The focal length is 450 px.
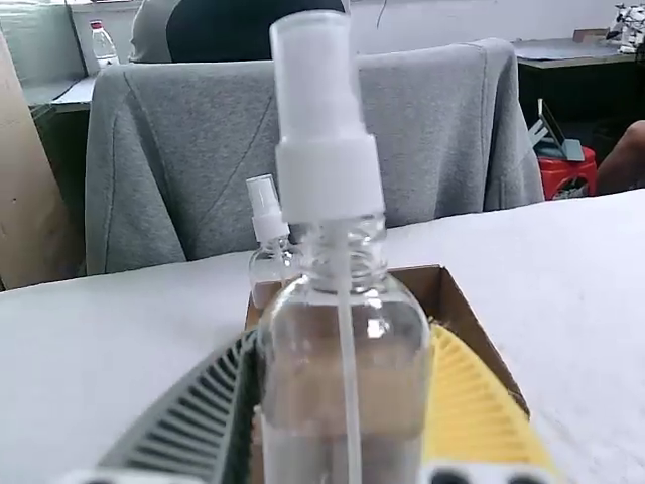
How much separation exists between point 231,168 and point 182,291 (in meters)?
0.161

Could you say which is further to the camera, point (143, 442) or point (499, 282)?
point (499, 282)

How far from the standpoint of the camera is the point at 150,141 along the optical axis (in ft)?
1.750

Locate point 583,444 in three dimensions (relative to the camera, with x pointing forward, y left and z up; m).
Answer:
(0.292, -0.167, -0.127)

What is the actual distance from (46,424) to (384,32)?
7.506 feet

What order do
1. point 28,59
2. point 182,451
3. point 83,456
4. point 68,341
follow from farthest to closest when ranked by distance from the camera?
point 28,59 > point 68,341 > point 83,456 > point 182,451

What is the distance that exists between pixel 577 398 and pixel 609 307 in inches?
4.70

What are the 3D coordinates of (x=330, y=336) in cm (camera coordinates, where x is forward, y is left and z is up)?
(9.5, -0.1, -1.9)

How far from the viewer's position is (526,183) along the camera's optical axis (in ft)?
1.974

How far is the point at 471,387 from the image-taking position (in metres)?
0.097

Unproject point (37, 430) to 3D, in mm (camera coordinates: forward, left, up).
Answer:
(335, 210, -135)

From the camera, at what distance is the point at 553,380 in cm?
33.9

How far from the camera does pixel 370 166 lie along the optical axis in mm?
92

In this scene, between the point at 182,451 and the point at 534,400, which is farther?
the point at 534,400

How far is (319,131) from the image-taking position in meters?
0.088

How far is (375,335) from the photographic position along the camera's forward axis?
0.095 meters

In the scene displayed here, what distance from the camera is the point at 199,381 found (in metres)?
0.098

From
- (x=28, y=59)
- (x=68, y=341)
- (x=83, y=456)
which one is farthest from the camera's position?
(x=28, y=59)

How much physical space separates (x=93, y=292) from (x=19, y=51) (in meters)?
1.195

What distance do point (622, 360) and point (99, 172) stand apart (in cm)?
55.2

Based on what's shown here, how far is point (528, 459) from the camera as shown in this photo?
0.079 m

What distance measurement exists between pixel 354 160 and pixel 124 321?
1.377 feet

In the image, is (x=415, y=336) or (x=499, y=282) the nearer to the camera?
(x=415, y=336)
